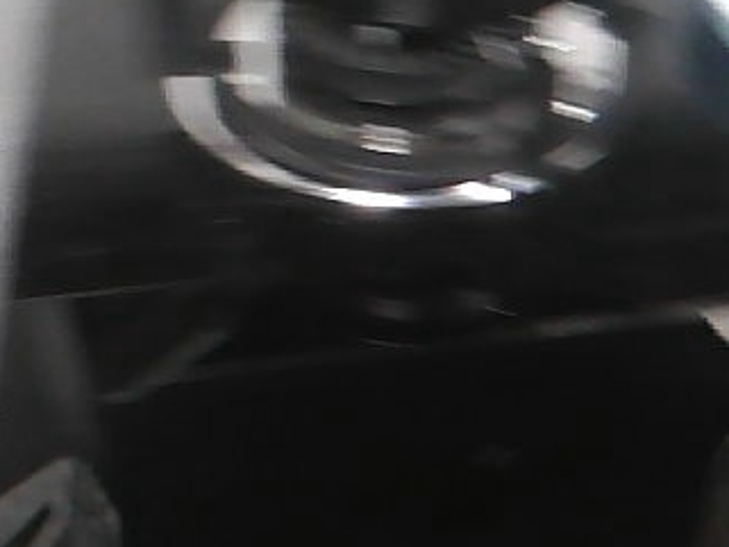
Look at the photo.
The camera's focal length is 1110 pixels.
Q: Depth estimate for pixel (44,436), please.
A: 32.4 centimeters
Q: What's the depth of pixel (457,389) in this frame?
A: 33.3 centimeters
Q: Distance between pixel (200,539) and pixel (212,400) please
A: 4.7 centimeters
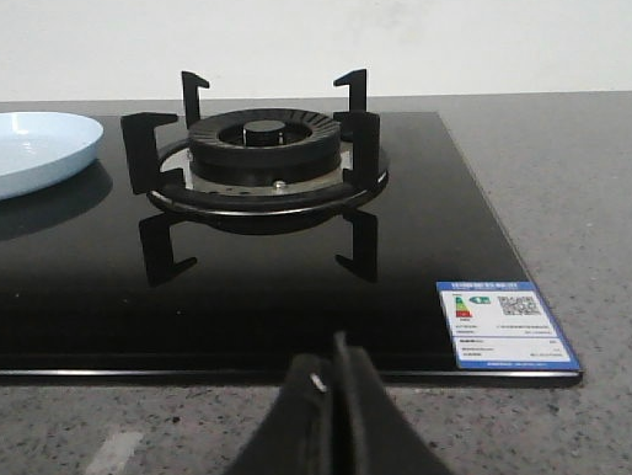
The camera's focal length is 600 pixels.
Q: Depth estimate for the label sticker at (505,324), please.
A: 26.4 centimeters
Q: What's the depth of pixel (541,400) in this frame?
A: 23.0 centimeters
Q: Distance between pixel (263,65) and the label sticker at (505,324) please
A: 51.6 centimeters
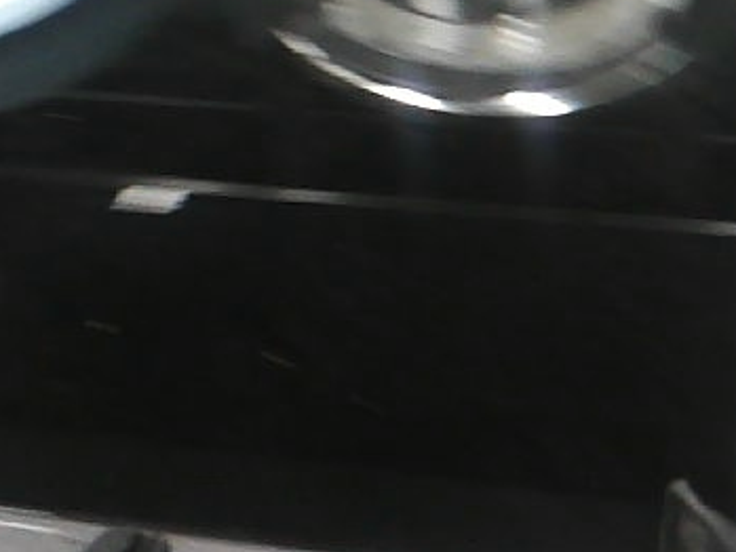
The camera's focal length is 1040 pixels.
Q: Depth estimate for pixel (593,165), please.
A: 32.9 centimeters
Q: What's the depth of pixel (549,363) in this frame?
A: 29.2 centimeters
Q: Distance between pixel (642,405) and pixel (361,454) please
A: 7.8 centimeters
